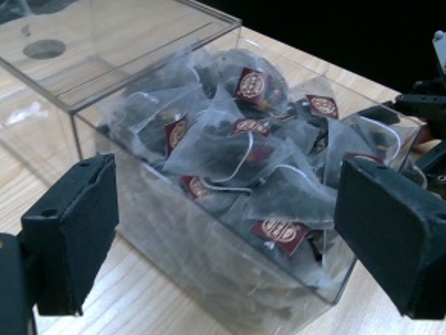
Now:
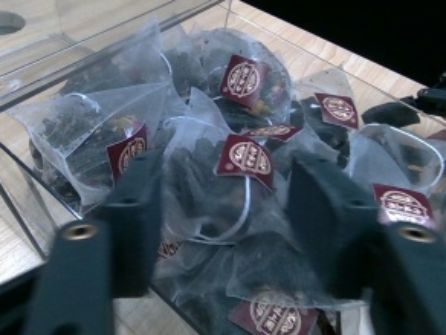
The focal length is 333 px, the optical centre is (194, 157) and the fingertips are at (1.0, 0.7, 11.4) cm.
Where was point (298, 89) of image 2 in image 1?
[293, 93]
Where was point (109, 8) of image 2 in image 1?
[139, 35]
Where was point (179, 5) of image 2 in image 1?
[202, 33]
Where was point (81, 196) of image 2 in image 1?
[148, 158]
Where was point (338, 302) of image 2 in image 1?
[321, 221]
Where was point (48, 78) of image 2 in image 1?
[116, 85]
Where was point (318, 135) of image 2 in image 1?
[306, 121]
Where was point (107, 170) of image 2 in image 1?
[163, 143]
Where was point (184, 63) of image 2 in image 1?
[206, 75]
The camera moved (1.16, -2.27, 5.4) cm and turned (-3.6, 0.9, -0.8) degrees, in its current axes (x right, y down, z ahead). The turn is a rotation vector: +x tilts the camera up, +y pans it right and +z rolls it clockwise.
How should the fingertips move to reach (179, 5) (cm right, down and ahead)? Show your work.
Match in image 1: (202, 33)
Lens distortion: small
Without the rotation = (202, 33) rotated by (3.6, -0.9, 0.8) degrees = (199, 9)
Disparity in x = 199 − 179 = 20 px
Pixels from centre = 199 − 194 = 5 px
Depth = (focal length × move right − pixels from centre × move ahead) / disparity = (333 × 1.16 − 5 × 5.4) / 20 = (386.28 − 27) / 20 = 359.28 / 20 = 18.0 cm
Right of the camera = (x − centre x) × depth / focal length = (179 − 194) × 18.0 / 333 = -0.8 cm
Down from the camera = (y − centre y) × depth / focal length = (5 − 157) × 18.0 / 333 = -8.2 cm
From the fingertips = (right, down, depth) − fingertips = (-0.8, -8.2, 18.0) − (1.0, 0.7, 11.4) = (-1.8, -8.9, 6.6) cm
Would closing now pinch that exact spot? no
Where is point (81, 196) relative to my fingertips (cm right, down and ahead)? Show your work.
Match in image 1: (148, 158)
Lens distortion: small
Without the rotation = (148, 158) rotated by (3.6, -0.9, 0.8) degrees = (143, 136)
Disparity in x = 143 − 81 = 62 px
Pixels from centre = 143 − 194 = -51 px
Depth = (focal length × move right − pixels from centre × move ahead) / disparity = (333 × 1.16 − (-51) × 5.4) / 62 = (386.28 − (-275.4)) / 62 = 661.68 / 62 = 10.7 cm
Right of the camera = (x − centre x) × depth / focal length = (81 − 194) × 10.7 / 333 = -3.6 cm
Down from the camera = (y − centre y) × depth / focal length = (196 − 157) × 10.7 / 333 = 1.3 cm
From the fingertips = (right, down, depth) − fingertips = (-3.6, 1.3, 10.7) − (1.0, 0.7, 11.4) = (-4.6, 0.6, -0.7) cm
Would closing now pinch that exact spot? maybe
